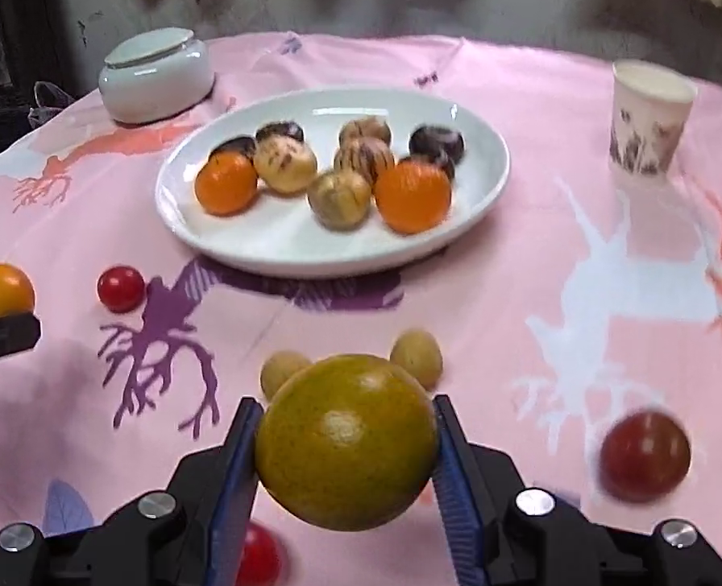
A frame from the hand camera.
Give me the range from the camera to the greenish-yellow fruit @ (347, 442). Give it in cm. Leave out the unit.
9.2

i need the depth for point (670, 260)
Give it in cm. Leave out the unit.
27.8

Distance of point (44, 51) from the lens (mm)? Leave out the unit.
1164

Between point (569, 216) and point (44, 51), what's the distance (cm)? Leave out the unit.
155.7

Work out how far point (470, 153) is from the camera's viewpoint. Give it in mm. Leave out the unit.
365

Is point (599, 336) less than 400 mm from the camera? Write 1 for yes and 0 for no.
1

